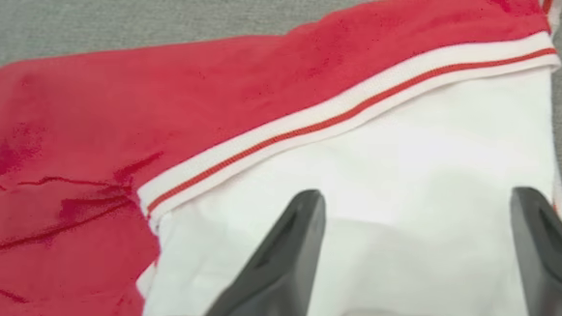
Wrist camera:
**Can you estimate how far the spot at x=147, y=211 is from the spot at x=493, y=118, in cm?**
Just about 12.8 cm.

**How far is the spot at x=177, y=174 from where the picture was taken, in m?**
It's about 0.190 m away.

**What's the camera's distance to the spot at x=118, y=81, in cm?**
Approximately 22.0 cm.

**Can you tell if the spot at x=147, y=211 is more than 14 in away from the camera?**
No

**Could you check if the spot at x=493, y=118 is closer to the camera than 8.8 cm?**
No

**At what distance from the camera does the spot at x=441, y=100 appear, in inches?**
About 6.6 in.

